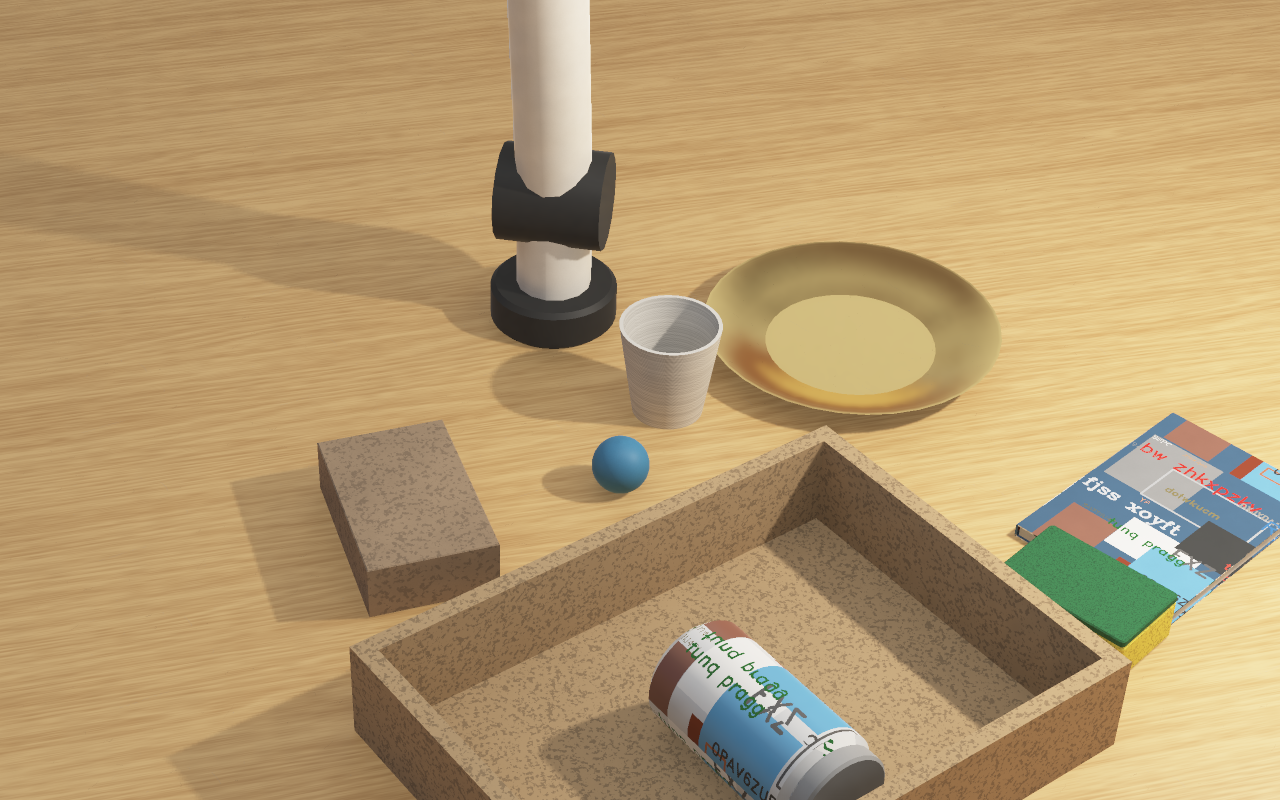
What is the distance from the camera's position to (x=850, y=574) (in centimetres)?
165.2

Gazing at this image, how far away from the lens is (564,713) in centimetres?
153.3

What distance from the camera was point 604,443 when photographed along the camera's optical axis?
1705 millimetres

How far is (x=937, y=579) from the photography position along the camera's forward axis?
160.3 centimetres

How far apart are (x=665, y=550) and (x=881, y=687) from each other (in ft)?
0.577

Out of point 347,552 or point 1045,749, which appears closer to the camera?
point 1045,749

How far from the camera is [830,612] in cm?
161.9

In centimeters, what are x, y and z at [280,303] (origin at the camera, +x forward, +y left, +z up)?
(190.0, 29.5, 7.9)

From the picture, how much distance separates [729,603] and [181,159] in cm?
74.3

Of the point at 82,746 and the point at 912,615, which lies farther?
the point at 912,615

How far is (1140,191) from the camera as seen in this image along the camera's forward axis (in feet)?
6.823

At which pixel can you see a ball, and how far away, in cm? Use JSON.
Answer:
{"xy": [620, 464], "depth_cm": 169.2}

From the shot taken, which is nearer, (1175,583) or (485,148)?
(1175,583)

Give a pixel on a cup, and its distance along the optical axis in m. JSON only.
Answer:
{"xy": [669, 358], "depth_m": 1.728}

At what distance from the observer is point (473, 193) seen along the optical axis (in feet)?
6.701

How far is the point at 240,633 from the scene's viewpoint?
5.211 feet

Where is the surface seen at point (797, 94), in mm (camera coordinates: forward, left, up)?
(2199, -149, 290)

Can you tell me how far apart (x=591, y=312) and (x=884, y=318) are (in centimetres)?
24.5

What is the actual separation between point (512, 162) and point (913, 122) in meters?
0.513
